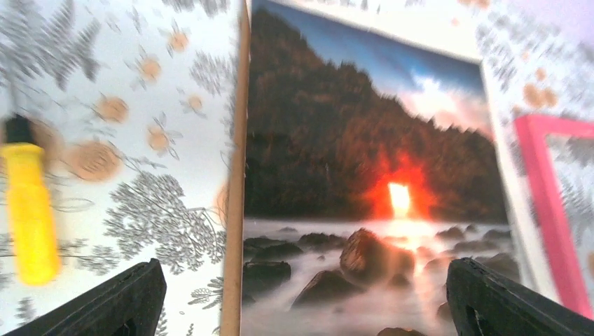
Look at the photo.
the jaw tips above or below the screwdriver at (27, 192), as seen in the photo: Below.
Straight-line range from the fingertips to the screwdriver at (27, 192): 7.0 inches.
